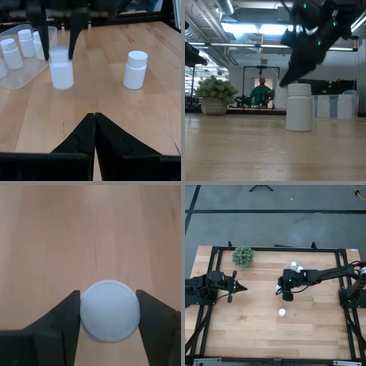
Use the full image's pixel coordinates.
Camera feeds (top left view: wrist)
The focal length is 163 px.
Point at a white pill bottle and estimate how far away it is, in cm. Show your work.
Pixel: (61, 71)
Edge pixels: (58, 46), (63, 89)
Size in the image = sqrt((63 - 58)**2 + (89 - 46)**2) = 43 px
Physical size ~ 7.9 cm
Distance from the camera = focal length * physical size / size in the image = 163 * 7.9 / 43 = 29.9 cm
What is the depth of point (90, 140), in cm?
6.7
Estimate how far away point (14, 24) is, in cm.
71.5
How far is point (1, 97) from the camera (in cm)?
35.2
